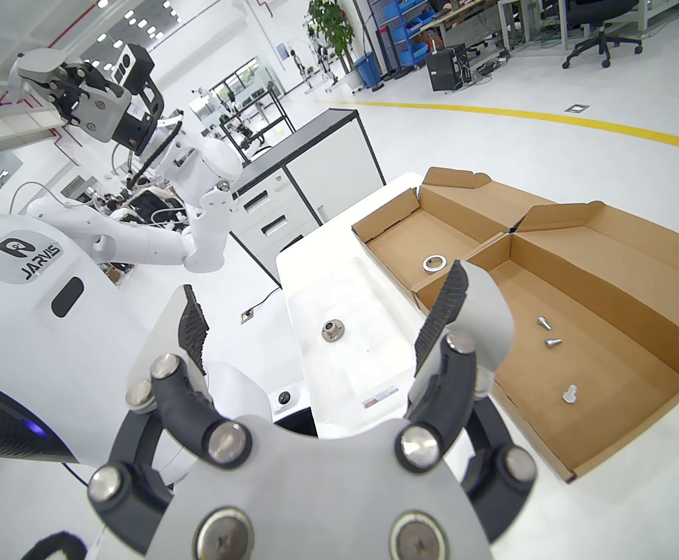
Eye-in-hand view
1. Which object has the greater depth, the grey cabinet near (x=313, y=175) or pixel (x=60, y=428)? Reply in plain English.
In terms of distance to the camera, between the grey cabinet near (x=313, y=175) and pixel (x=60, y=428) the larger belongs to the grey cabinet near (x=313, y=175).
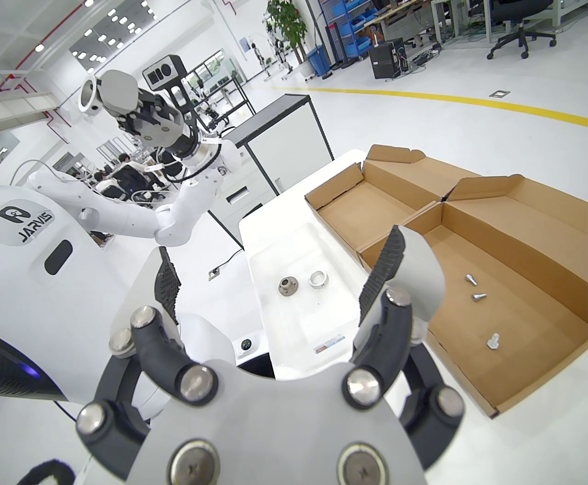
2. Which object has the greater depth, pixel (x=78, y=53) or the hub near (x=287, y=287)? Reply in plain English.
In terms of distance to the camera, between pixel (x=78, y=53) and the hub near (x=287, y=287) the larger belongs to pixel (x=78, y=53).
